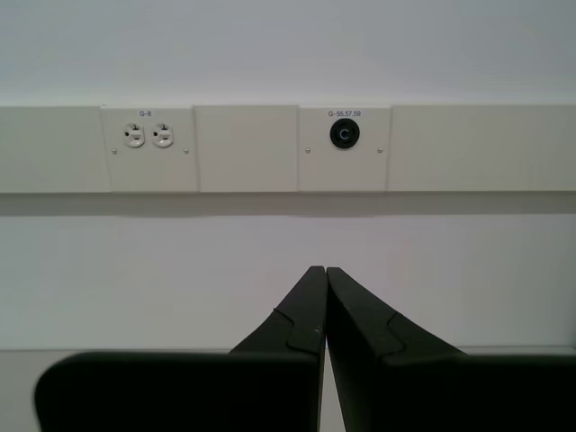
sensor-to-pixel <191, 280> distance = 56 centimetres.
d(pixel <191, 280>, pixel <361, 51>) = 42 centimetres.
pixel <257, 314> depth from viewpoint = 57 centimetres.
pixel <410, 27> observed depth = 43 centimetres.
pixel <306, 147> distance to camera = 46 centimetres.
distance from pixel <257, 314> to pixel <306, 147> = 29 centimetres.
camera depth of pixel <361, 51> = 44 centimetres.
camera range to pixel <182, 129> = 45 centimetres.
